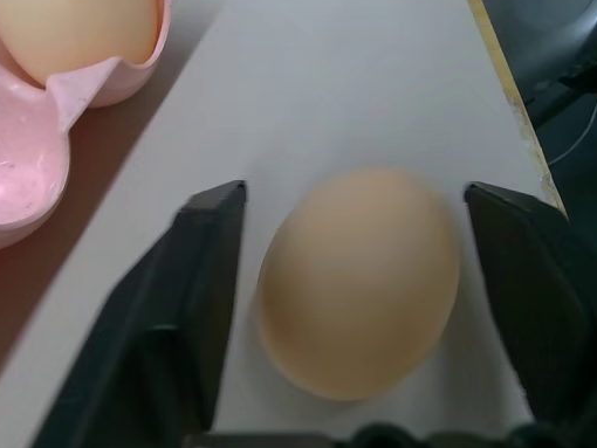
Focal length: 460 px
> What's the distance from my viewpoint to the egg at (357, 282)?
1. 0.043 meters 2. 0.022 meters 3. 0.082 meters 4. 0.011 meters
3.
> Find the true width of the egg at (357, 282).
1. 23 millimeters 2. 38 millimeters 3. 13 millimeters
2.
